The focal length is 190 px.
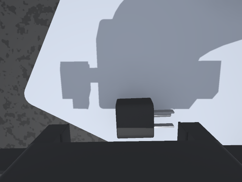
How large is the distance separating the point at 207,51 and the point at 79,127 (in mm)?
139

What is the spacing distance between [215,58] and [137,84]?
0.073 m

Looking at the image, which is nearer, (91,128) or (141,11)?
(141,11)

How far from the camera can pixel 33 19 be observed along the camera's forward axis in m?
0.167

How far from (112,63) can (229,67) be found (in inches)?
4.15

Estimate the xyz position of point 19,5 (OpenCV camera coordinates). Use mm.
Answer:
(-89, -75, 165)

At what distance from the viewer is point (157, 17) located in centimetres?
16.1

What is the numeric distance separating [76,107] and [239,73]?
154 millimetres

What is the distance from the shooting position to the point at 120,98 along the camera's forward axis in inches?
6.82

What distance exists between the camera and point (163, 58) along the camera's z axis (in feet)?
0.553

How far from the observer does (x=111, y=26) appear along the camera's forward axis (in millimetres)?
164

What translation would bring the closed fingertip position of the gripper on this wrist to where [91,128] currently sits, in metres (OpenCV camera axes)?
(-0.032, 0.005, 0.052)

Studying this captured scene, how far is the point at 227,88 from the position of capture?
17.2 centimetres

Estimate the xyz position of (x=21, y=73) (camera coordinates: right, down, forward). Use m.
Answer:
(-0.094, -0.017, 0.179)

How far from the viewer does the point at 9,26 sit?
0.170m

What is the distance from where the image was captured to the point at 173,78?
0.172m

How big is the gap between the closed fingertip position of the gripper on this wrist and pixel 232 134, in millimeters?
116

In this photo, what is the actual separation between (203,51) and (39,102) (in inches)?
6.28

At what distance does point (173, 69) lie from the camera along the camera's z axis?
0.170 meters

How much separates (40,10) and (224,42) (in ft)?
0.537

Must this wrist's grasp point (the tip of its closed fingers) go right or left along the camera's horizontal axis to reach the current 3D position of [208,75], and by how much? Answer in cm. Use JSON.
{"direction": "right", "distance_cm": 7.8}

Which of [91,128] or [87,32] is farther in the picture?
[91,128]

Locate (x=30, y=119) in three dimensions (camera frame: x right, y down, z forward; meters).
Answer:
(-0.091, 0.028, 0.189)
